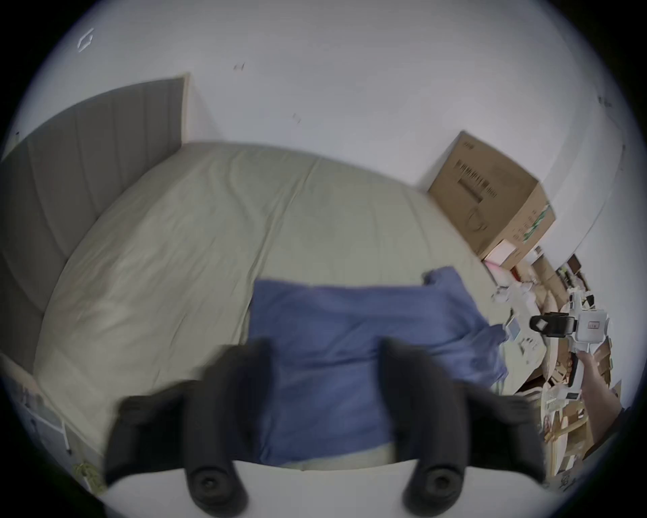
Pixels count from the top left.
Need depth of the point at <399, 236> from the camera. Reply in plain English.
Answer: The distance between the lens and the point at <399, 236> is 23.3 inches.
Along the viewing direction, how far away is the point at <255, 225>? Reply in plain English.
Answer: The point at <255, 225> lies at roughly 17.1 inches from the camera.
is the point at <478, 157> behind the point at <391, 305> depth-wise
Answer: yes
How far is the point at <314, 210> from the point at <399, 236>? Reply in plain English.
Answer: In the real scene, the point at <314, 210> and the point at <399, 236> are separated by 11.3 inches, point to point.
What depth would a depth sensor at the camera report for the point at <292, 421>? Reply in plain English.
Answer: Seen from the camera, the point at <292, 421> lies at a depth of 7.8 inches.
